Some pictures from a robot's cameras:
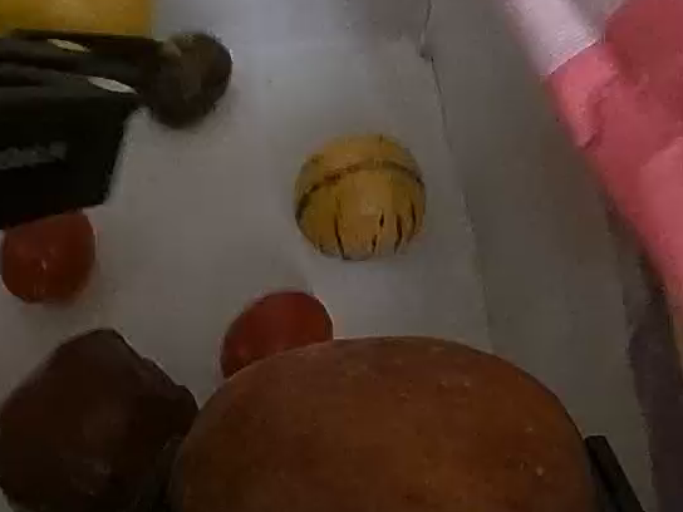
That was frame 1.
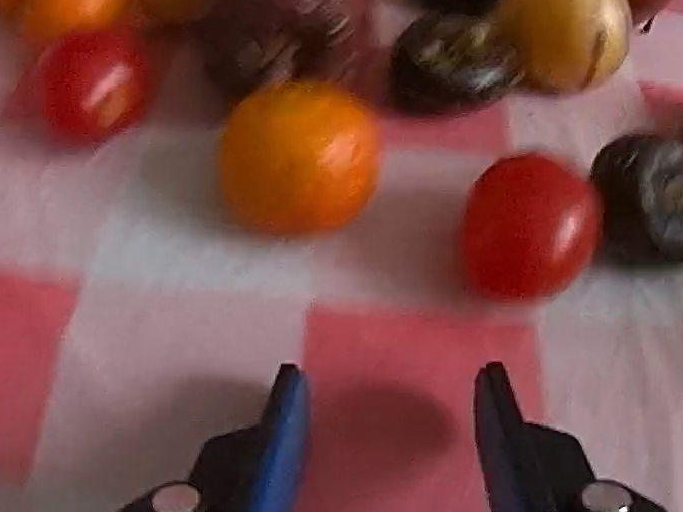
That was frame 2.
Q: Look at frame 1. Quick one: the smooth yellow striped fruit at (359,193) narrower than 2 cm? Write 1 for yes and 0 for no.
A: 0
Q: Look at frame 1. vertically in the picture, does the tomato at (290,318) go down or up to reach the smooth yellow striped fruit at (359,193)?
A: up
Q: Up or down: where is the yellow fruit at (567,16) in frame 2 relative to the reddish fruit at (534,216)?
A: up
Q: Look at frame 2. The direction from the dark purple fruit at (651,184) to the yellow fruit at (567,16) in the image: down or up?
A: up
